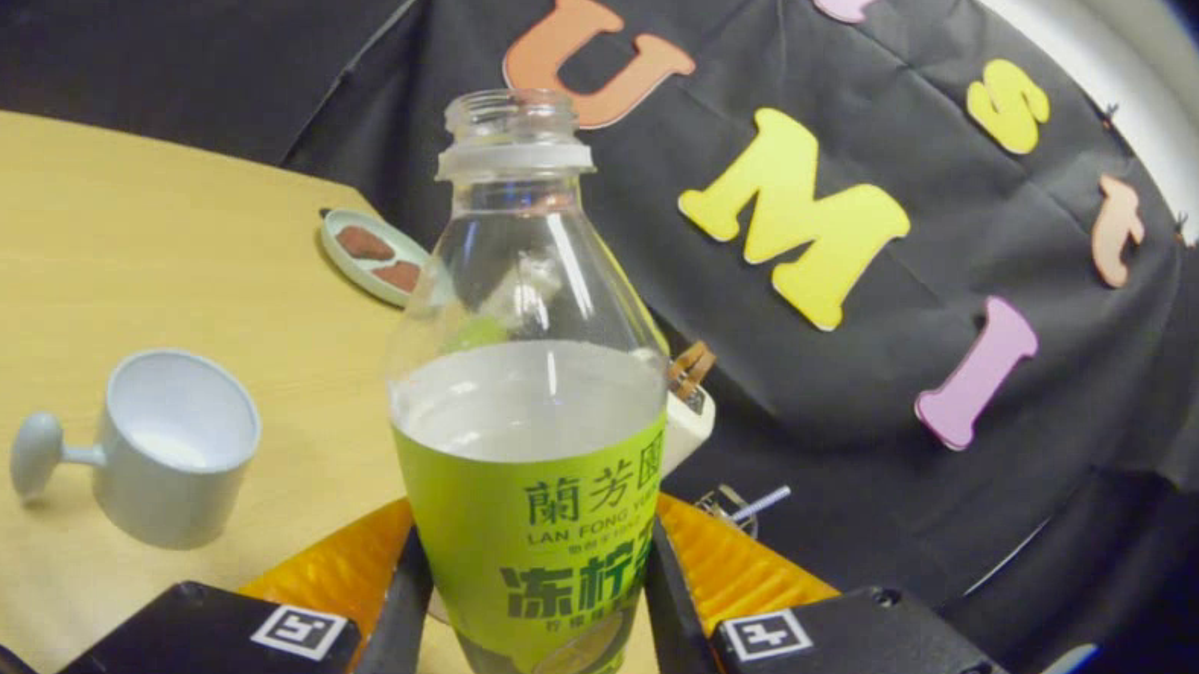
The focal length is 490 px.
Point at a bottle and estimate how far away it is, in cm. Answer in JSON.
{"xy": [527, 350], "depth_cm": 9.2}
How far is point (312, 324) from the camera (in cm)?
46.6
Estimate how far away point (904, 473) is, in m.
0.59
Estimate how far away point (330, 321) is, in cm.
49.7
